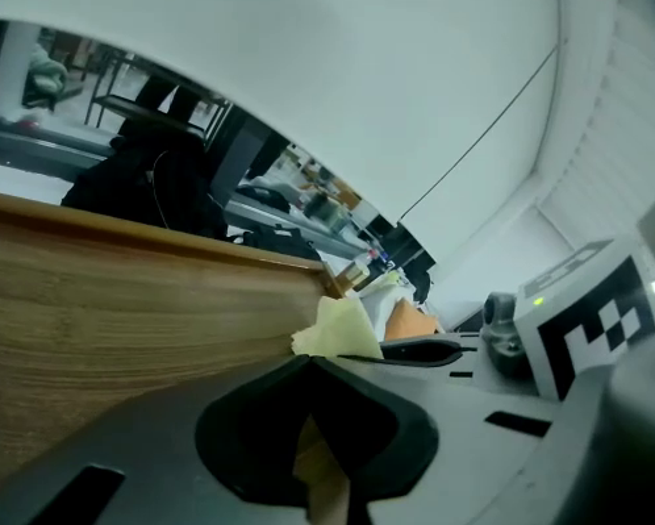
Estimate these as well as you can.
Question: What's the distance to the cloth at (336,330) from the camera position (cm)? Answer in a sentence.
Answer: In this image, the depth of the cloth at (336,330) is roughly 14.6cm.

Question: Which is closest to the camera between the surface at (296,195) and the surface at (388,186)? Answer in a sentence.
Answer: The nearer to the camera, of the surface at (296,195) and the surface at (388,186), is the surface at (388,186).

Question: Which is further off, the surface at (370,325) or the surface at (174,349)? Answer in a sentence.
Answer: Given the surface at (370,325) and the surface at (174,349), the farther one from the lens is the surface at (370,325).

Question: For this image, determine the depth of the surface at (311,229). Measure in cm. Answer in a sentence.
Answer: From where the picture was taken, the surface at (311,229) is about 106.0cm away.

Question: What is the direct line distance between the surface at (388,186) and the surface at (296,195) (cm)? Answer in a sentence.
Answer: Measured in 3D, the distance from the surface at (388,186) to the surface at (296,195) is 64.6cm.

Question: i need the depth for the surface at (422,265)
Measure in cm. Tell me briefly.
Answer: Measured from the camera, the surface at (422,265) is 224.4cm away.

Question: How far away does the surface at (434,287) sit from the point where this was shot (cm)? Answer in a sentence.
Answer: The z-distance from the camera to the surface at (434,287) is 243.3cm.

